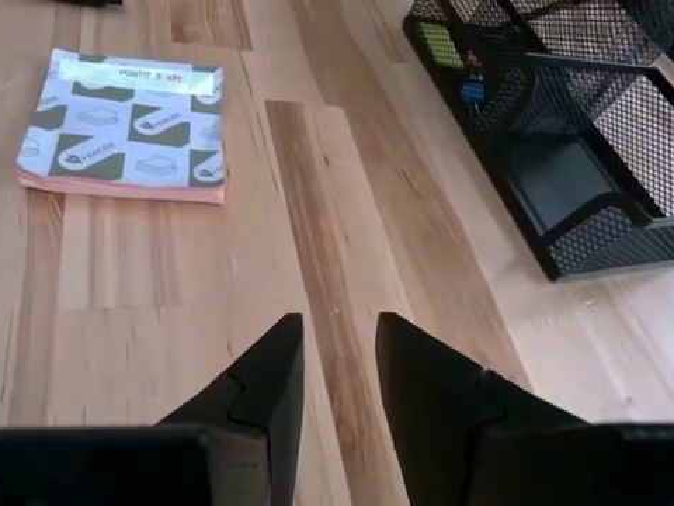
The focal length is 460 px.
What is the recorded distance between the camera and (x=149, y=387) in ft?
0.453

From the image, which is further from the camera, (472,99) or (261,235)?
(472,99)

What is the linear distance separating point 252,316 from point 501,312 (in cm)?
11.1

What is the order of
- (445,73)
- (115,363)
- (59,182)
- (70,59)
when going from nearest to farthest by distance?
(115,363)
(59,182)
(70,59)
(445,73)

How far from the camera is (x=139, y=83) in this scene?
19.9 centimetres

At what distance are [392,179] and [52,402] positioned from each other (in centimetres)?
17.0

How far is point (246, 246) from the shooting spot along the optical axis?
0.178 m

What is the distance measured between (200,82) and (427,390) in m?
0.187

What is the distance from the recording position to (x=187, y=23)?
24.2 cm

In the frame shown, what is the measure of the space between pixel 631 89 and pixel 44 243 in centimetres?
32.2

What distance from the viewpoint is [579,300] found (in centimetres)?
22.6

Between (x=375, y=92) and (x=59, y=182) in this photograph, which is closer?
(x=59, y=182)

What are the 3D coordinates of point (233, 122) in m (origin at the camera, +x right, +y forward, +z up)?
(-0.049, 0.213, 0.062)

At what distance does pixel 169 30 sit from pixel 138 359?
180mm

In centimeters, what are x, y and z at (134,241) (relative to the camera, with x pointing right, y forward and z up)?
(-7.5, 16.3, 0.4)

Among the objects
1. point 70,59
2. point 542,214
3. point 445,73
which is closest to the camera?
point 70,59

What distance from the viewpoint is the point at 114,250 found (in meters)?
0.158

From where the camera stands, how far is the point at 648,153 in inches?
10.95

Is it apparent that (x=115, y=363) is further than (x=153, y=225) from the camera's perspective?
No

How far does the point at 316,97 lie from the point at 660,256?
197 mm

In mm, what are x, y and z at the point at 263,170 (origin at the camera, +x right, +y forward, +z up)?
(-34, 203, 37)

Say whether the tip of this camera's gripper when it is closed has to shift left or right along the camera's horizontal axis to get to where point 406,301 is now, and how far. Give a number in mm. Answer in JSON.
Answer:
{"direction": "right", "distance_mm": 26}

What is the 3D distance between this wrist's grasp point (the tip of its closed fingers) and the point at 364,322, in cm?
7.0

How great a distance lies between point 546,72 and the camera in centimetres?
24.3

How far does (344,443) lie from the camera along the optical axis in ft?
0.494

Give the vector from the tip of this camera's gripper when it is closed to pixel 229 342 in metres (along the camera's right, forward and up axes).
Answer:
(-0.040, 0.046, -0.012)

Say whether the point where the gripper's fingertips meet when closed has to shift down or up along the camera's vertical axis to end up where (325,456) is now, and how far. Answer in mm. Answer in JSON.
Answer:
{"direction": "down", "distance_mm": 47}
